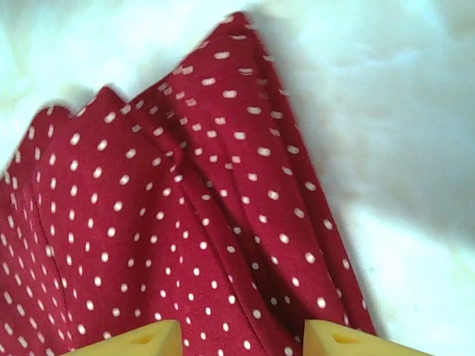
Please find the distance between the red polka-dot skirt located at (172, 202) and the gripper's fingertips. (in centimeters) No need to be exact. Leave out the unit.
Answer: 9
